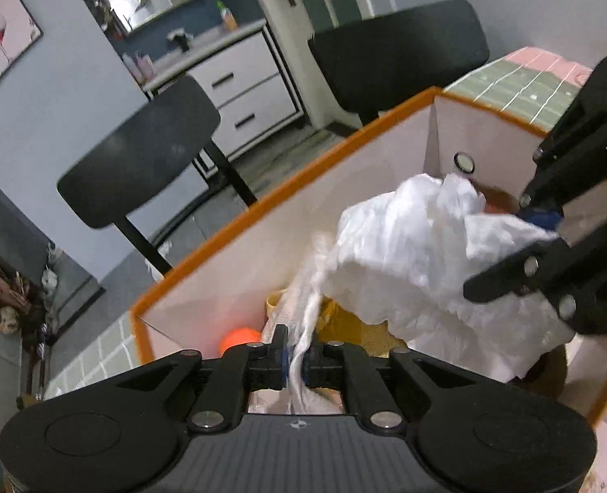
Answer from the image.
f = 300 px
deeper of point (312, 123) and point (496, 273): Point (312, 123)
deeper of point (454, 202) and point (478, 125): Point (478, 125)
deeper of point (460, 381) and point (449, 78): Point (449, 78)
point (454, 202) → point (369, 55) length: 46.5 cm
